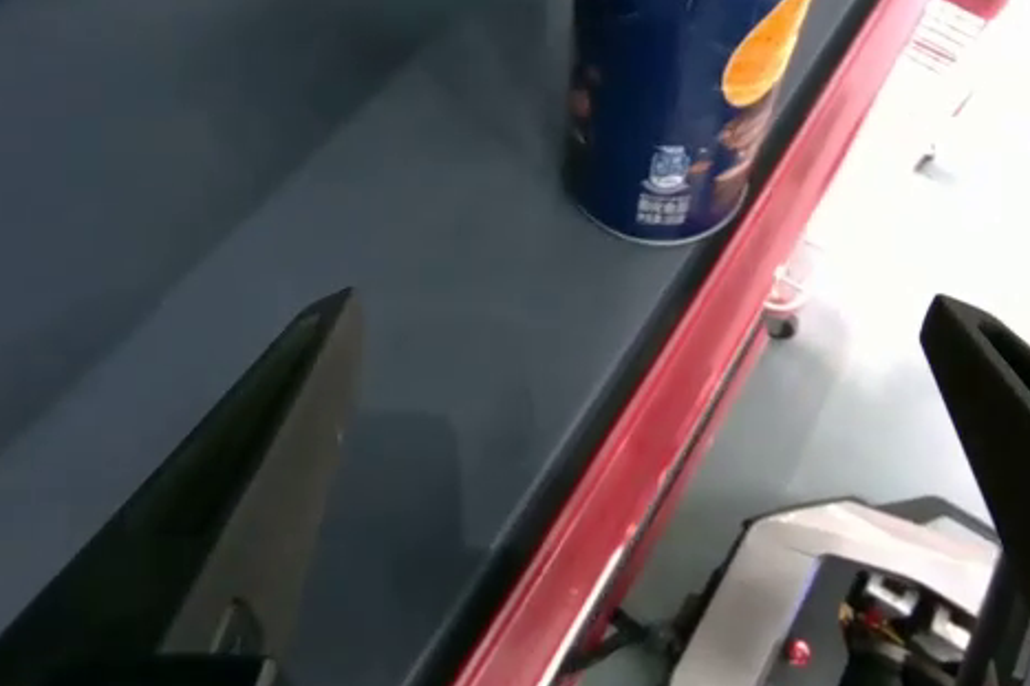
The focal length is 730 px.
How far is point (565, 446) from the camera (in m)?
0.217
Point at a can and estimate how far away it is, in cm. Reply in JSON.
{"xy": [691, 5], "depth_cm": 17.4}
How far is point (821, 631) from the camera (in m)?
0.933
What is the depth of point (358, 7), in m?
0.294
